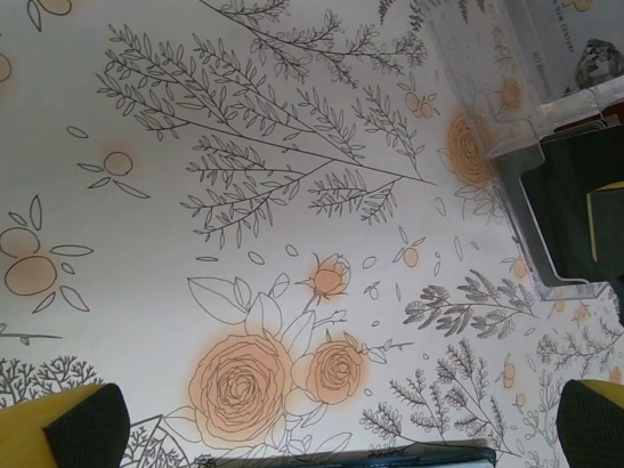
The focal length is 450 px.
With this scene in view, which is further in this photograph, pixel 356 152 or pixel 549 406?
pixel 549 406

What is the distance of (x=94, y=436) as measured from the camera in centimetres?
8.4

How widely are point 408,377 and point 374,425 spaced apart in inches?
1.09

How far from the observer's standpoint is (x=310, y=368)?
7.04 inches

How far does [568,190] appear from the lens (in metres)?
0.223

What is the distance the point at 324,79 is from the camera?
194mm

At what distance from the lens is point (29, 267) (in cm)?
13.2

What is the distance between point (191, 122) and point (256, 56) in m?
0.040

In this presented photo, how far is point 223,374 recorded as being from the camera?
0.160m

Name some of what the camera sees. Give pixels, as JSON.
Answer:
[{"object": "clear box", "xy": [476, 69]}]

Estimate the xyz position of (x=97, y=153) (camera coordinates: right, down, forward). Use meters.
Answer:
(-0.068, -0.026, 0.144)

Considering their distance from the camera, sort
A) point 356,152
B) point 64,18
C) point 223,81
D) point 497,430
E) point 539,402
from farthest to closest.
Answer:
point 539,402
point 497,430
point 356,152
point 223,81
point 64,18

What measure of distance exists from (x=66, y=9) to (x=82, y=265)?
81 mm

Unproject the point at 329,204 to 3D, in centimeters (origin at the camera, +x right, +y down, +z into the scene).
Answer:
(0.7, -1.2, 19.0)

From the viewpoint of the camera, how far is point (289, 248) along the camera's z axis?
178mm

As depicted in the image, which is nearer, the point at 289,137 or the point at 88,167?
the point at 88,167

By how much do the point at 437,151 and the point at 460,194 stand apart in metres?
0.027

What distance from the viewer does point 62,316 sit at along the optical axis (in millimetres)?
136
